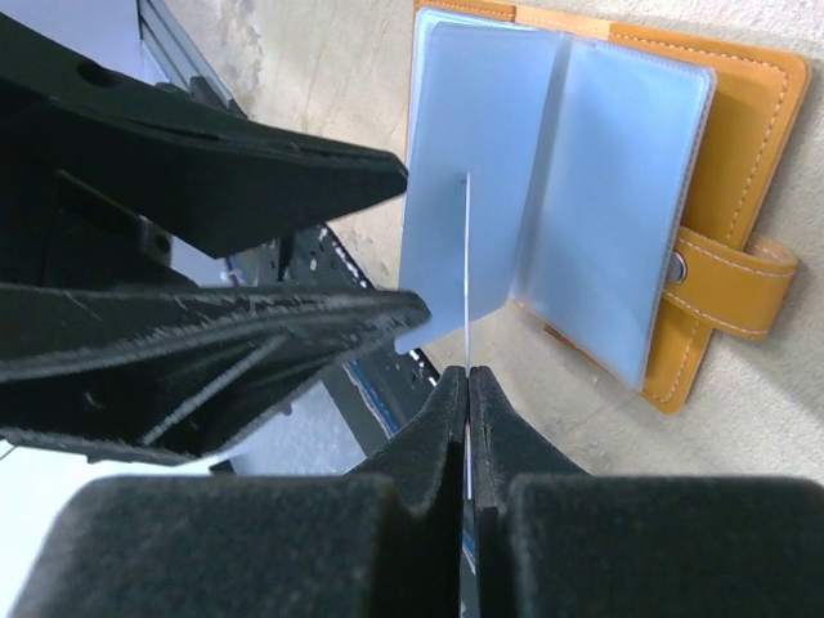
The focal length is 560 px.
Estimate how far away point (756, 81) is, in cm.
13.1
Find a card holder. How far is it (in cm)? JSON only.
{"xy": [533, 97], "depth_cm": 16.6}
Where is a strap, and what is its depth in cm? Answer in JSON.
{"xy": [730, 290], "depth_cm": 14.0}
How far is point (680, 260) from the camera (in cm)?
14.9
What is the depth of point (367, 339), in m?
0.15
